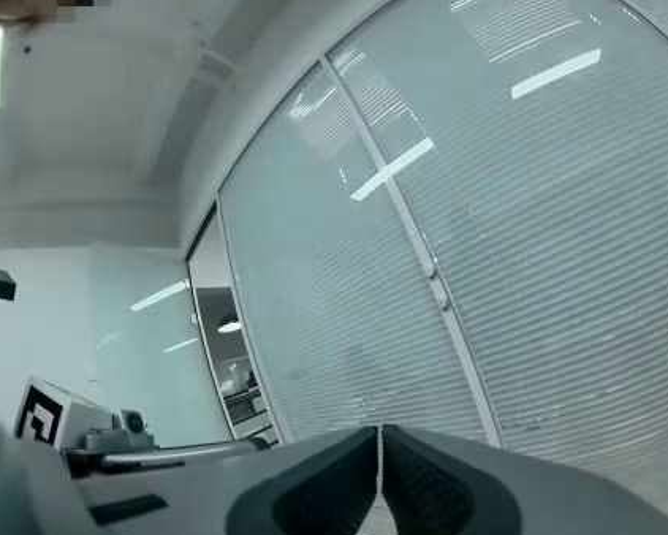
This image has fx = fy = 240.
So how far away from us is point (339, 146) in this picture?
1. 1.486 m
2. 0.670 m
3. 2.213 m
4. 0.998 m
4
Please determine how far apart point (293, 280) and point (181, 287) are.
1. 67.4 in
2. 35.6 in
1
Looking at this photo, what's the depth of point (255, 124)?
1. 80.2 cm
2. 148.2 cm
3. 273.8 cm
2
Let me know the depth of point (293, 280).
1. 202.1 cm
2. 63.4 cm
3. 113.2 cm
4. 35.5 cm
3
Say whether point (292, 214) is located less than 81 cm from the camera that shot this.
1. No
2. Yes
1
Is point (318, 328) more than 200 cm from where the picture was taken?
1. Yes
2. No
2
